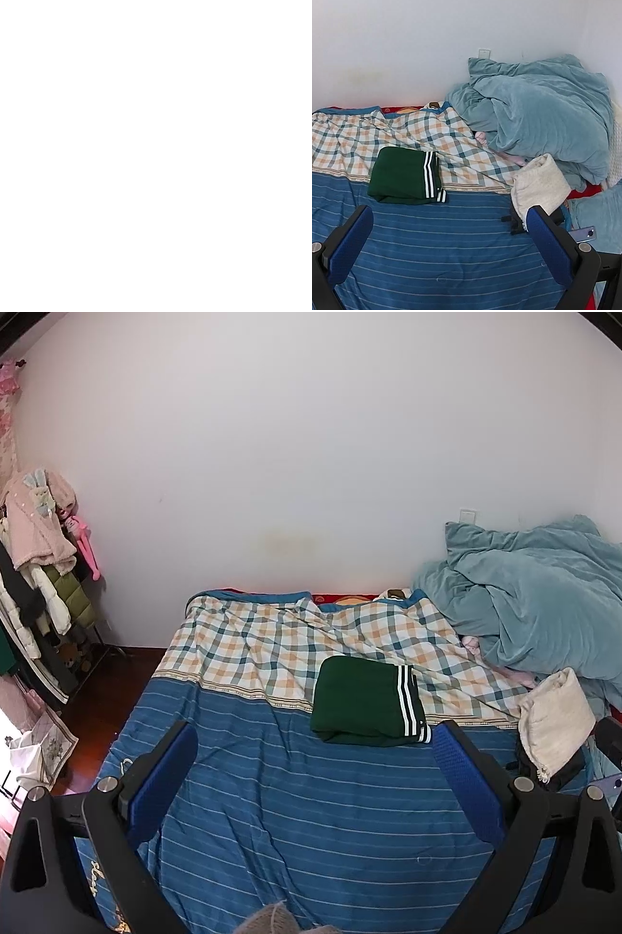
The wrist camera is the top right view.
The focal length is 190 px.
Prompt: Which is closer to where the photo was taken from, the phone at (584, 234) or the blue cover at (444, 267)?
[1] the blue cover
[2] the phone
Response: 1

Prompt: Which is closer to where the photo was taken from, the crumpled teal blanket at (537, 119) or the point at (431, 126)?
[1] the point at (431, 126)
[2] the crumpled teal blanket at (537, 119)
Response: 2

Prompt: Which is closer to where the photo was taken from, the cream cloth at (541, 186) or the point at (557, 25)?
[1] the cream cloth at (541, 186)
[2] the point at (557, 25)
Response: 1

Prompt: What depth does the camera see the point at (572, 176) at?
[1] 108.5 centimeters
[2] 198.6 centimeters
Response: 1

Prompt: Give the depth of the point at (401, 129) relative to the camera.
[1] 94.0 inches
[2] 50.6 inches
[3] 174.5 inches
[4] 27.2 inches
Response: 2

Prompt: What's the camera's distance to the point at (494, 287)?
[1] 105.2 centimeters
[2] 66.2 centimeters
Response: 2

